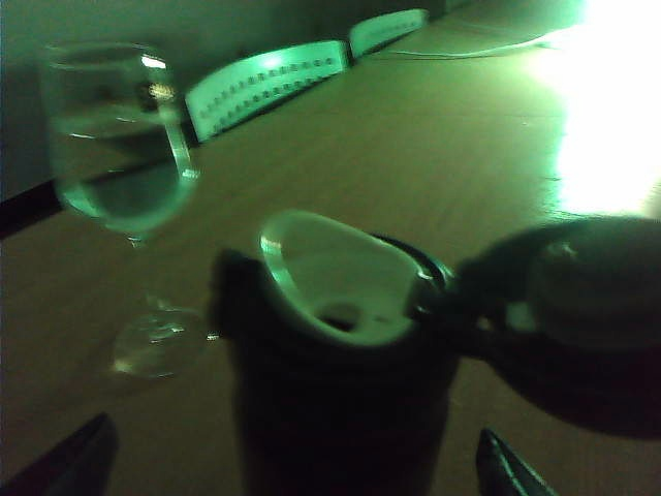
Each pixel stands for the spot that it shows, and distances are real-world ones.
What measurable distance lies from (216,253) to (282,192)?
0.142 m

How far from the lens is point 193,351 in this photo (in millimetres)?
373

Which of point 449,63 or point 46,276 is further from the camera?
point 449,63

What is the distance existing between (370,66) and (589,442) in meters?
0.937

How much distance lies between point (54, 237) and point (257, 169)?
25.7 cm

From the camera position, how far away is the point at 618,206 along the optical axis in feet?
1.742

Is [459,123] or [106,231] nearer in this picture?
[106,231]

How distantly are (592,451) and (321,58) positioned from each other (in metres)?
0.891

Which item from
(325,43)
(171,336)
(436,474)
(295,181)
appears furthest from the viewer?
(325,43)

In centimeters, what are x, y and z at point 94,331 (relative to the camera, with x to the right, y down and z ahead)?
(-20.3, 7.1, 39.7)

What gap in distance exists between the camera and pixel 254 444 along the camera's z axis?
0.302m

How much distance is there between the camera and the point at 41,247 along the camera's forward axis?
507 millimetres

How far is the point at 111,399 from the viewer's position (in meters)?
0.338

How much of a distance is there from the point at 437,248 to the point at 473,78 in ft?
2.042

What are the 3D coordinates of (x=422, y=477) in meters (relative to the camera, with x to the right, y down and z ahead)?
(0.051, 0.137, 0.279)

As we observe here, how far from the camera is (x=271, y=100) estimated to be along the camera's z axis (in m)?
0.875

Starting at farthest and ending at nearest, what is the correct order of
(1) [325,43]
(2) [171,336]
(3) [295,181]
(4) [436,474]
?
(1) [325,43] → (3) [295,181] → (2) [171,336] → (4) [436,474]

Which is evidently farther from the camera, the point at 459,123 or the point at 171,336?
the point at 459,123

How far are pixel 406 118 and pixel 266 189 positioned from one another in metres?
0.313

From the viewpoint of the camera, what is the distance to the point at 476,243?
0.482m

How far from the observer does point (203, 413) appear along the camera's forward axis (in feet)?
1.064

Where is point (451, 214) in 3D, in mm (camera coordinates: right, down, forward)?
(130, -36, 531)

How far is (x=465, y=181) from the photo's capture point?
597 millimetres
